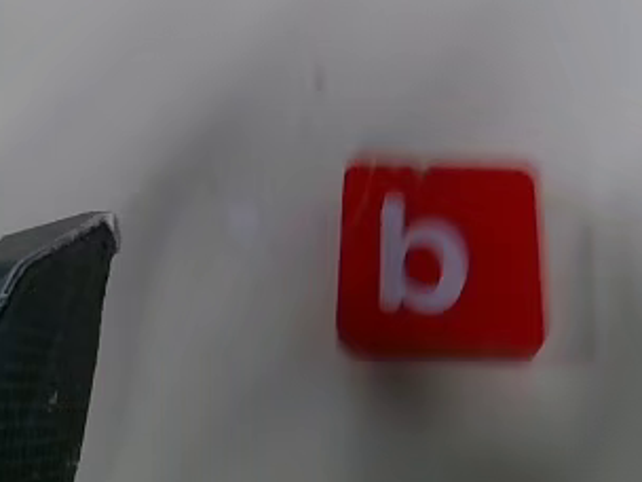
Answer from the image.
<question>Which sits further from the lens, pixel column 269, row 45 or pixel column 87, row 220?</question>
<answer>Pixel column 269, row 45</answer>
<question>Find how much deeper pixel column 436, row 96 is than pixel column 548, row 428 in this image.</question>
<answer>About 2.7 cm</answer>
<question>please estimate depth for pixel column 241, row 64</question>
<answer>About 15.0 cm</answer>
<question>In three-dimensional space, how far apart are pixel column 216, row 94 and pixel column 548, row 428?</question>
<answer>About 7.8 cm</answer>
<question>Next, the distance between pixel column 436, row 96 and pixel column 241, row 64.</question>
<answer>About 3.6 cm</answer>
